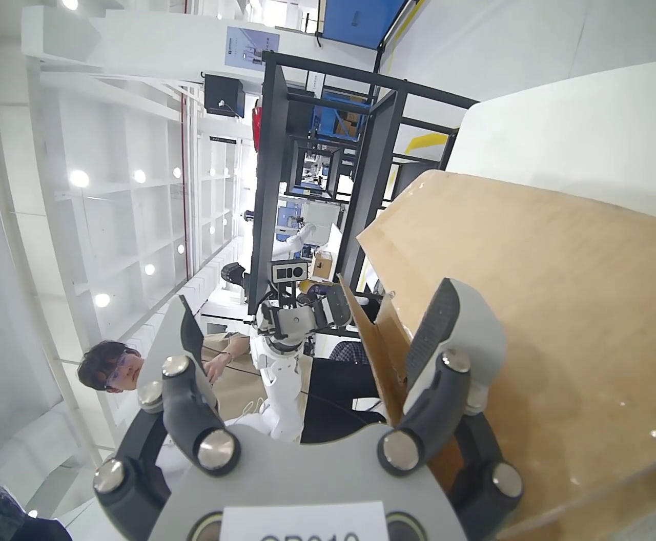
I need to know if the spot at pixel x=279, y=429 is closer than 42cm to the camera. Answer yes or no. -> No.
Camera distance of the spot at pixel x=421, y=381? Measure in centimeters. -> 7.6cm.
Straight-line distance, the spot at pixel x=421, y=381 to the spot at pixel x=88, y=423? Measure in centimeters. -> 509.5cm.
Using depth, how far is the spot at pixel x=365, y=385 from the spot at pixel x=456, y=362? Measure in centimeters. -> 94.9cm.
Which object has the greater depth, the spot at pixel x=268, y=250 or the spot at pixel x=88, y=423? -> The spot at pixel x=88, y=423.
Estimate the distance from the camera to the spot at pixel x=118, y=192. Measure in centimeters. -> 367.9cm.
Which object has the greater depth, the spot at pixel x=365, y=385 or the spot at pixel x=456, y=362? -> The spot at pixel x=365, y=385.
